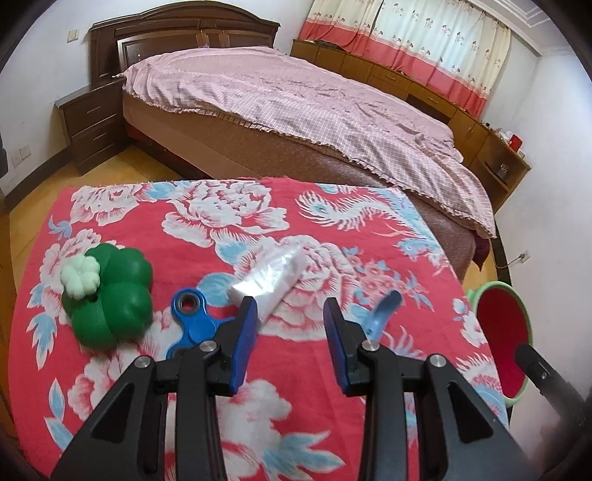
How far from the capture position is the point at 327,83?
4.003 ft

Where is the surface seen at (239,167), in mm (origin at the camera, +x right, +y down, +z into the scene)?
(-191, -276, 763)

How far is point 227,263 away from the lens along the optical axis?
0.200 meters

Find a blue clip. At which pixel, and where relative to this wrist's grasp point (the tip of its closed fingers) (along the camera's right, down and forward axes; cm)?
[383, 313], offset (8.1, 2.6, 5.6)

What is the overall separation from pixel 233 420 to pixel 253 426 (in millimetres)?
15

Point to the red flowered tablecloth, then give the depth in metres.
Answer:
[258,425], 0.122 metres

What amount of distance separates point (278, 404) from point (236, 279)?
0.359ft

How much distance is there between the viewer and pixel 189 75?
793 millimetres

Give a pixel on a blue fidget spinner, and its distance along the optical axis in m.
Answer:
[197, 318], 0.154 m

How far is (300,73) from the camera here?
1.275 m

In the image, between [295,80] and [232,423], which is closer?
[232,423]

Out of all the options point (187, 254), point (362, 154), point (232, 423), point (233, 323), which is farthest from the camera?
point (362, 154)

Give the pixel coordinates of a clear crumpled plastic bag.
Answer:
[272, 283]

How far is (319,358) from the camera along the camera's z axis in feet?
0.538

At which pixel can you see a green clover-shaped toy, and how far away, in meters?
[110,292], 0.127 meters

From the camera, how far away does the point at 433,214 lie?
1.827ft

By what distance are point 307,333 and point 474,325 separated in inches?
9.16

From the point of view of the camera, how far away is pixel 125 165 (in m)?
1.015

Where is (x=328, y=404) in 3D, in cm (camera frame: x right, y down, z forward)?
(2.7, 12.2, 14.0)

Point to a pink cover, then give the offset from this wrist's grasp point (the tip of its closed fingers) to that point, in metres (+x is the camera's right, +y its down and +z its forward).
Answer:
(296, 107), offset (0.010, -0.497, 0.539)

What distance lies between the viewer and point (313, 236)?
0.245 m

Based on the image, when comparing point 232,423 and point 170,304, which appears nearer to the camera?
point 232,423

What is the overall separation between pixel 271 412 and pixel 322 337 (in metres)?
0.074
